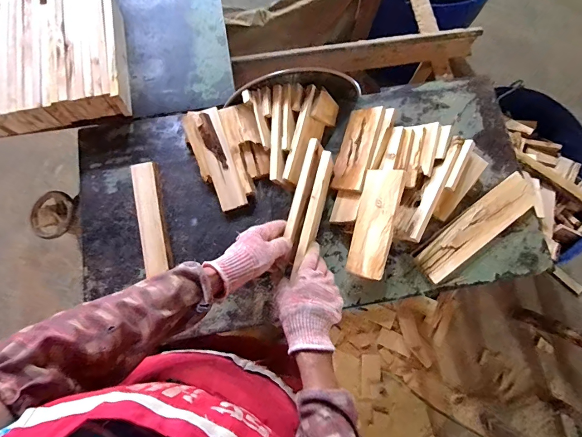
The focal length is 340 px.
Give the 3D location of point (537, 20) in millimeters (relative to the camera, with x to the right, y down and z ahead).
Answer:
(1314, -1056, 1826)

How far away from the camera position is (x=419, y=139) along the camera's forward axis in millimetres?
630

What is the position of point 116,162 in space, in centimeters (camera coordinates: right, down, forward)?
(-33.1, -10.5, 64.8)

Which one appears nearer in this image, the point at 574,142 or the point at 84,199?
the point at 84,199

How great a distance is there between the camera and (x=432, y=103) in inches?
27.67

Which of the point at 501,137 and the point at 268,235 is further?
the point at 501,137

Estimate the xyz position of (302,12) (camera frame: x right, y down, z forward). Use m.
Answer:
(0.038, -0.707, 1.178)

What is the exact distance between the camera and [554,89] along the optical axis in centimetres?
174.5

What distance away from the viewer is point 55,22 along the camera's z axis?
63.6cm

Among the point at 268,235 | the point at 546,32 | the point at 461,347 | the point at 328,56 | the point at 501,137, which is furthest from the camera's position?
the point at 546,32

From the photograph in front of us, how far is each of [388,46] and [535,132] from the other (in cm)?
71.0

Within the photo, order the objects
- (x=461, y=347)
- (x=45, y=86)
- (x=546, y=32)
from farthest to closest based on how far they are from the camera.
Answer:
(x=546, y=32) > (x=461, y=347) > (x=45, y=86)

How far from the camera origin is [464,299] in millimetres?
1333

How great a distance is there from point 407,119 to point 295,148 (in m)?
0.255

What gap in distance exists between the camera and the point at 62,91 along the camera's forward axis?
605mm

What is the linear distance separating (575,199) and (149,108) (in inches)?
48.11

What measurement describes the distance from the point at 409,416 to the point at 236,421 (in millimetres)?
1184

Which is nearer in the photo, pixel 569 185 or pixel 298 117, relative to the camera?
pixel 298 117

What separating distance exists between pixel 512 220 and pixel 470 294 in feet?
2.663

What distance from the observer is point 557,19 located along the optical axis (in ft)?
5.958

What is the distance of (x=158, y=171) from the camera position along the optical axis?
64.3 centimetres

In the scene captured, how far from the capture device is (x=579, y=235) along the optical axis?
1.027m

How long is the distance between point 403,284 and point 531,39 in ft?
6.242
